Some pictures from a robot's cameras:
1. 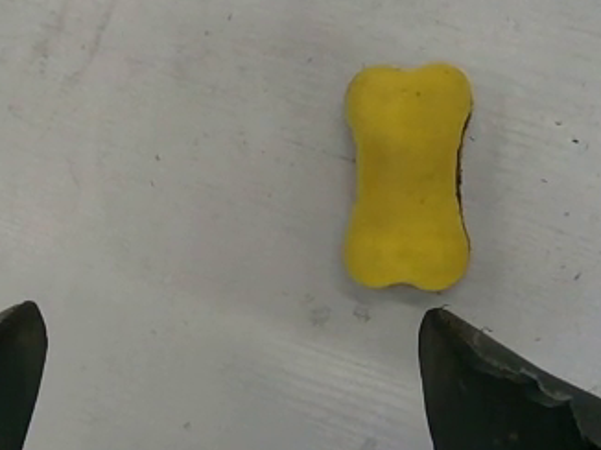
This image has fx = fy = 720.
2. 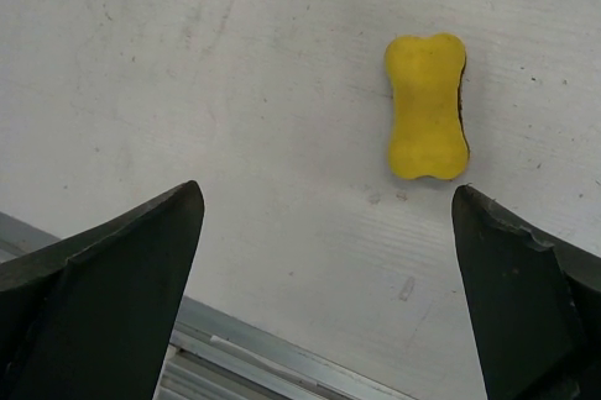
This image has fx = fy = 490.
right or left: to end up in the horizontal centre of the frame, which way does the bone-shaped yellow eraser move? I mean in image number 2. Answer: left
